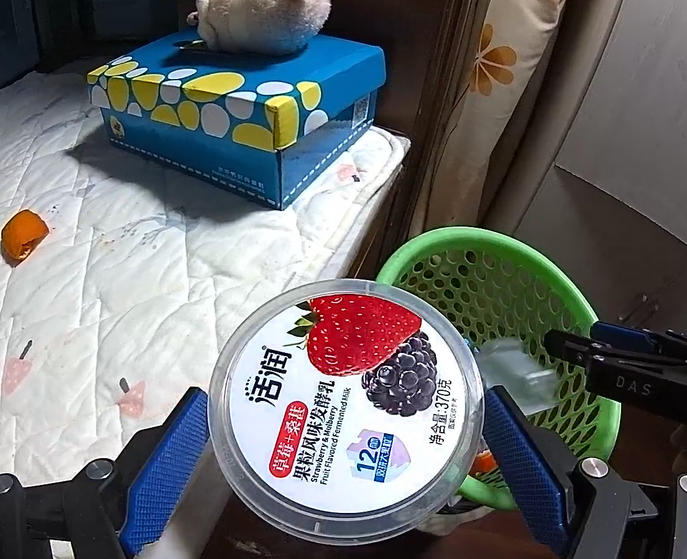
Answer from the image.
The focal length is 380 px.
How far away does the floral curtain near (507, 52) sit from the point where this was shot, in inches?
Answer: 19.7 inches
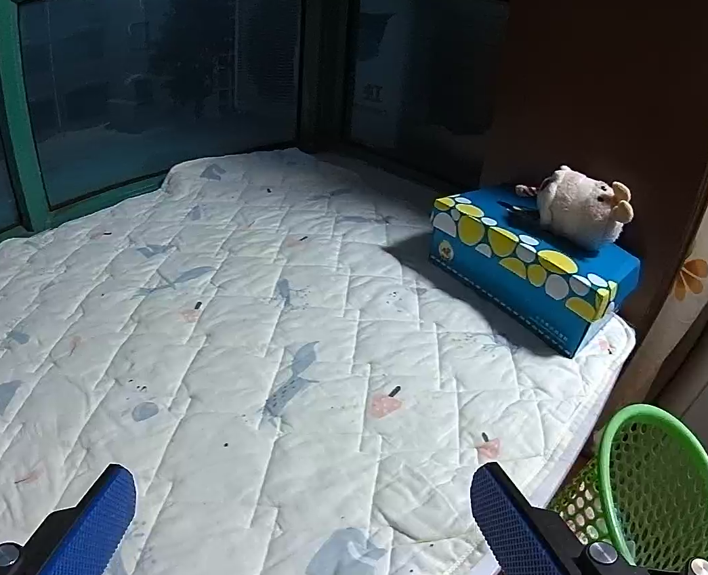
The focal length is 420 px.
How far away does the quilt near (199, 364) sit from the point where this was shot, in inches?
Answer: 13.5 inches
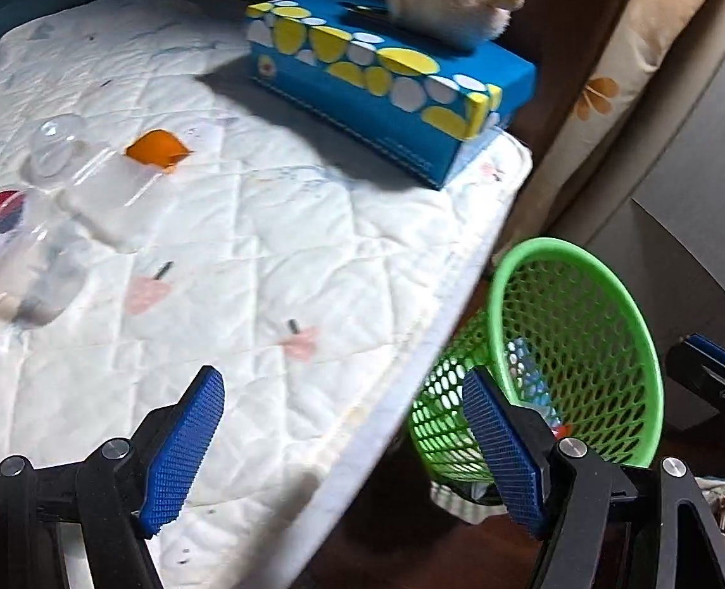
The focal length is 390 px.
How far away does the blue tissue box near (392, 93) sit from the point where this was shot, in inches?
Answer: 9.5 inches
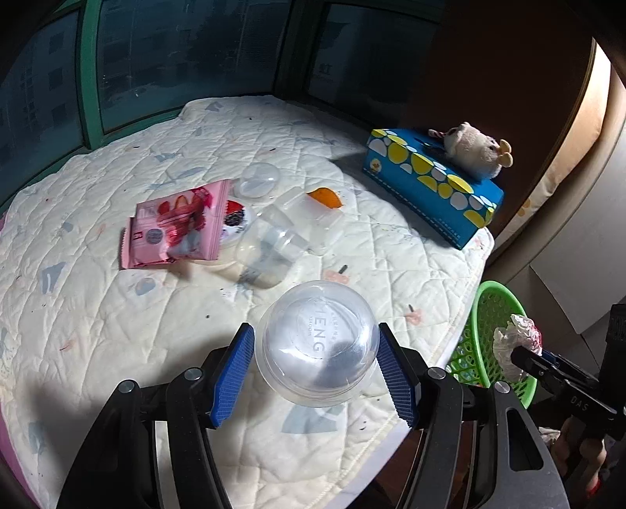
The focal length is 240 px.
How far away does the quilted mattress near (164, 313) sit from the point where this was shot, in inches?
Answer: 7.3 inches
